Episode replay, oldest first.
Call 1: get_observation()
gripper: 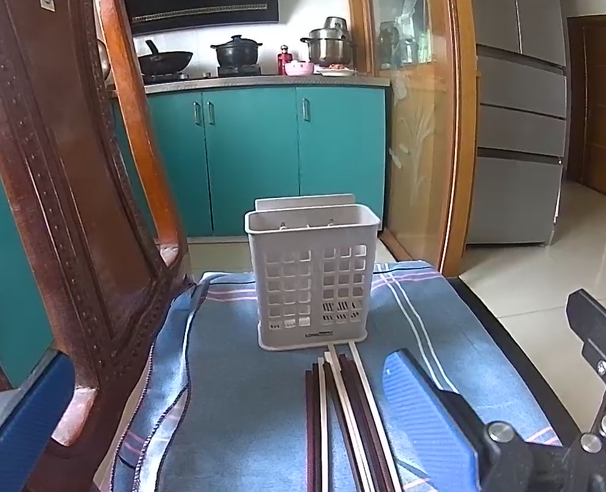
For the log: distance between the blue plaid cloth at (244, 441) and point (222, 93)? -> Around 146.9 cm.
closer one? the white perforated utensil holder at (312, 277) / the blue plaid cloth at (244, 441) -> The blue plaid cloth.
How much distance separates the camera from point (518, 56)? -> Around 141.0 cm.
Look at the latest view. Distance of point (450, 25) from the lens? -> Around 98.0 cm.
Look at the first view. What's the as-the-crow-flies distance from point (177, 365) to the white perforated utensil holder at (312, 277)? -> Around 16.5 cm.
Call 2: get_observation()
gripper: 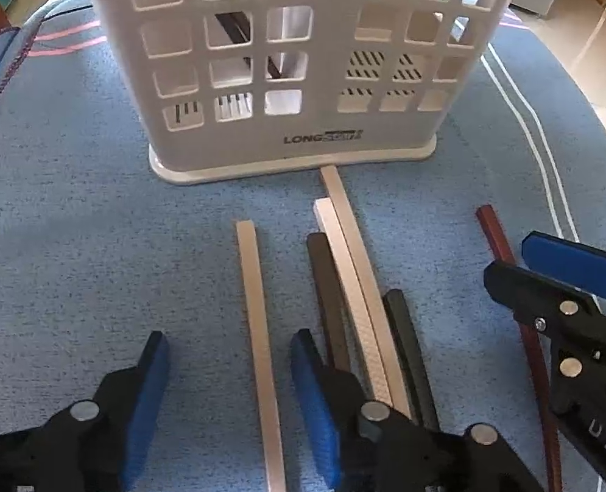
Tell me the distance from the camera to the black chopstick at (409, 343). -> Around 13.5 cm.
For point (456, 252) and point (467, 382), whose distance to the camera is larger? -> Point (456, 252).
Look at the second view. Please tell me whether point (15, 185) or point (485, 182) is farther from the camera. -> Point (485, 182).
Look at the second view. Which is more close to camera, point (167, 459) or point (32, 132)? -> Point (167, 459).
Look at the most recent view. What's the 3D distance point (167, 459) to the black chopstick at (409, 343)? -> Around 9.7 cm.
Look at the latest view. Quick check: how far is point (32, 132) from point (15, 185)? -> Around 3.2 cm.
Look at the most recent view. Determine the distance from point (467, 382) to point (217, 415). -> Around 9.8 cm.
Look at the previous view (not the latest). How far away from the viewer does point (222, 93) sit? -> Around 146.7 cm.
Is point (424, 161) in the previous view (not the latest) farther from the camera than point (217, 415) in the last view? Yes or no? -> Yes.
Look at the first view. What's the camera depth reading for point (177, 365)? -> Around 35.5 cm.
